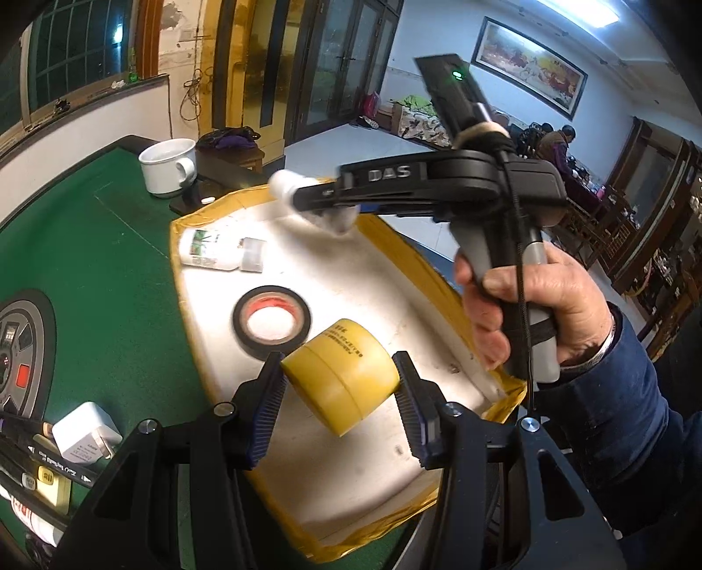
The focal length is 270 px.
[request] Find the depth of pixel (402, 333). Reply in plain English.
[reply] I'd estimate 0.216 m.
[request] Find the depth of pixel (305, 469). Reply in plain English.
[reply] I'd estimate 0.145 m.
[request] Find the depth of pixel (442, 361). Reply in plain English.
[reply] I'd estimate 0.204 m.
